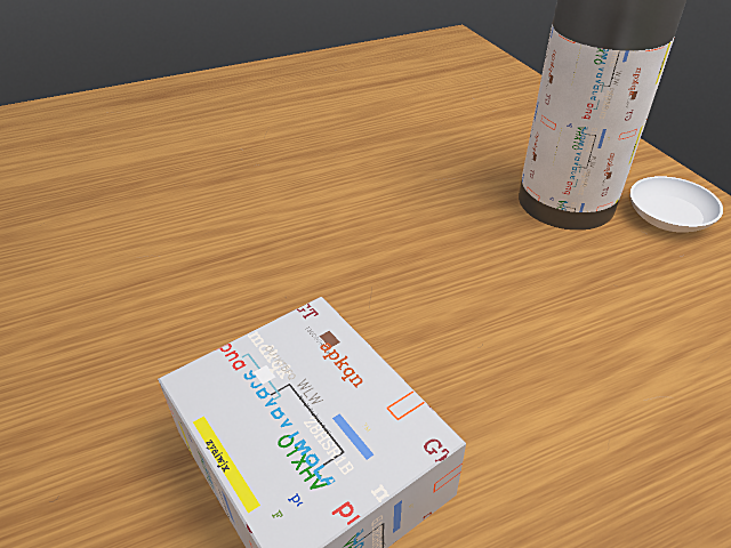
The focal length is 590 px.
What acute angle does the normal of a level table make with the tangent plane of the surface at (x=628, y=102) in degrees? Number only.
0
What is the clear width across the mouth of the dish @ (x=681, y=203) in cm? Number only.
5.5
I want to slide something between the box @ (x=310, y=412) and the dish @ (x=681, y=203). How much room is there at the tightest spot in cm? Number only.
23.0
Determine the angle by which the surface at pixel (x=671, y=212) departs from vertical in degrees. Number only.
90
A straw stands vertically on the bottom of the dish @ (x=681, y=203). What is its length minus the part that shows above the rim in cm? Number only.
1.0
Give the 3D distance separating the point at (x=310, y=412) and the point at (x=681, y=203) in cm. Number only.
31.9
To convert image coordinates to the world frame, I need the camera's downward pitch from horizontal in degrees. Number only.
42
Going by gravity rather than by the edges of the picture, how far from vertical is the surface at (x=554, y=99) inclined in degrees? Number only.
0
